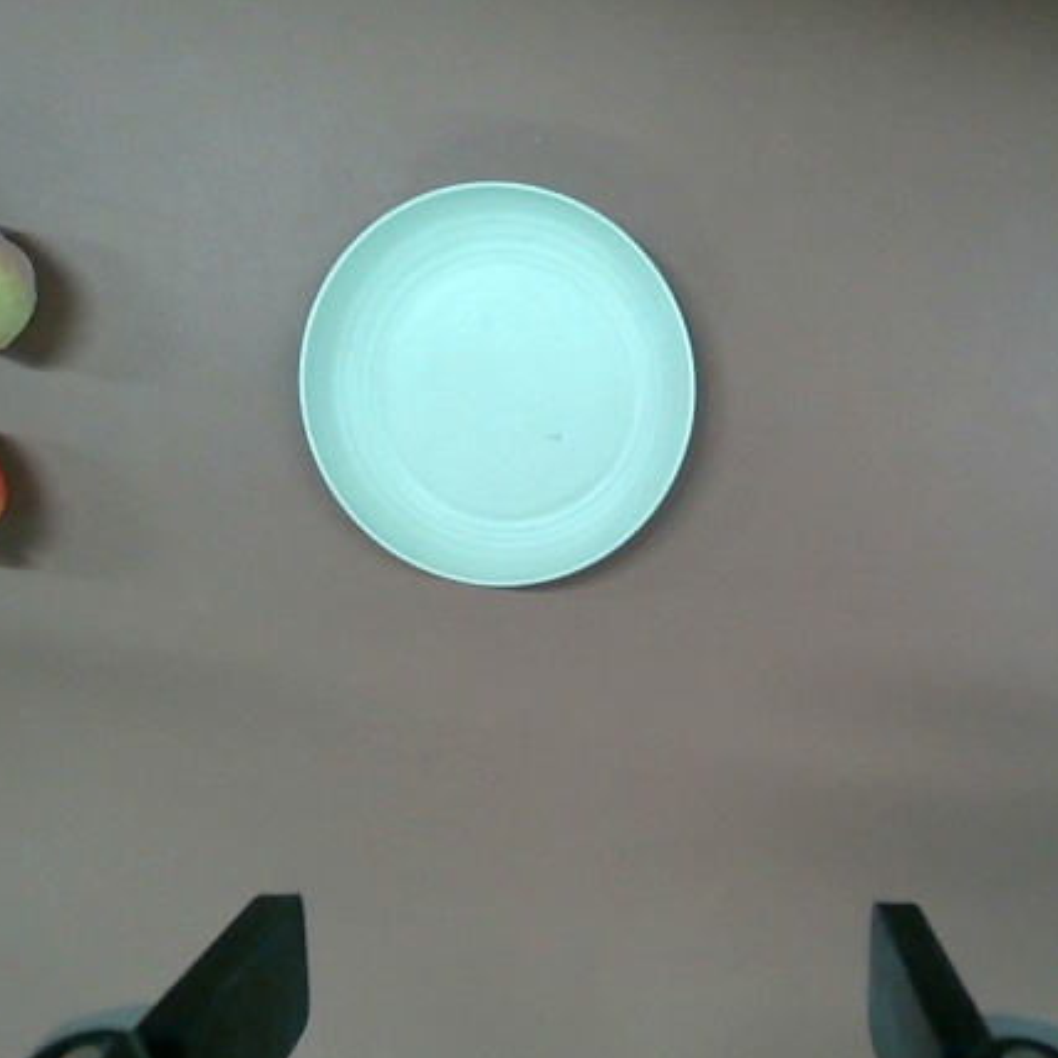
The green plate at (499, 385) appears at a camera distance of 56.5 centimetres.
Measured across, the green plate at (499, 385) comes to 23.0 centimetres.
